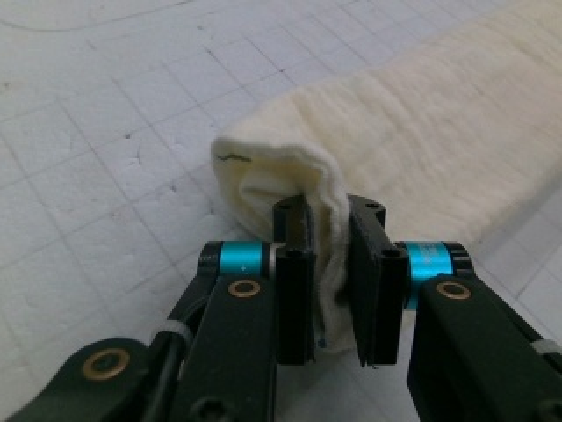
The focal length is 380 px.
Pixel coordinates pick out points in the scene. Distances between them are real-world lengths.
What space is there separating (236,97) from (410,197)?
0.074 metres

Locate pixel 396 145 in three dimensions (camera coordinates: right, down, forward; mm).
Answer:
(40, -23, 133)

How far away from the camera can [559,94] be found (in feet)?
0.581

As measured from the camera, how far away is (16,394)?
0.282 feet

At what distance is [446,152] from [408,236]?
0.048 m

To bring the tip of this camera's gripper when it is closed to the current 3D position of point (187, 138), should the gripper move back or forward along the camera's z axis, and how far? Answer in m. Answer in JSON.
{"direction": "forward", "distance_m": 0.018}

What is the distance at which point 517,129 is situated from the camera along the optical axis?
0.526 feet

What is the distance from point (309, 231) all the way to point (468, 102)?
11.8cm

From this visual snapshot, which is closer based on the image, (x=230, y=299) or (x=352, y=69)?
(x=230, y=299)

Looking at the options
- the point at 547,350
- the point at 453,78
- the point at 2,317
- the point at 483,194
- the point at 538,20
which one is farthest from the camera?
the point at 538,20

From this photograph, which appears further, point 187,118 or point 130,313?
point 187,118

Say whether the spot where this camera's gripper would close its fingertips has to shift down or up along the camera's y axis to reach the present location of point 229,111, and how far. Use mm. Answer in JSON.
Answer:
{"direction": "up", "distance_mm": 44}

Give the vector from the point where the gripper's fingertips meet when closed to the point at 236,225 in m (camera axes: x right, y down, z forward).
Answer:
(-0.024, -0.003, -0.011)

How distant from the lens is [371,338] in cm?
7.7

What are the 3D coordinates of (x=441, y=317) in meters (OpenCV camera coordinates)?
(0.026, 0.017, 0.062)

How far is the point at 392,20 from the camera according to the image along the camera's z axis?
0.195 metres

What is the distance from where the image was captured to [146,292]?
0.102 m

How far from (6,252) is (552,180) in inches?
7.59

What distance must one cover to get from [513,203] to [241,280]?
4.57 inches

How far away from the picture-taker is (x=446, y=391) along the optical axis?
6.1cm

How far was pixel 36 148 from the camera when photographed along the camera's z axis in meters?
0.119

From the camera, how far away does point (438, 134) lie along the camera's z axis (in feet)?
0.472

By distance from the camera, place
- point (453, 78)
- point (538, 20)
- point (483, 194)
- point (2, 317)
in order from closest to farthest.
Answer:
point (2, 317) → point (483, 194) → point (453, 78) → point (538, 20)

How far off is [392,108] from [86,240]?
4.44 inches

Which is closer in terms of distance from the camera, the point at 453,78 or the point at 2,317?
the point at 2,317

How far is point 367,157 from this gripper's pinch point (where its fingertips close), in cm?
3.3

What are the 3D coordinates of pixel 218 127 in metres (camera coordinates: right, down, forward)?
(-0.022, -0.030, 0.136)
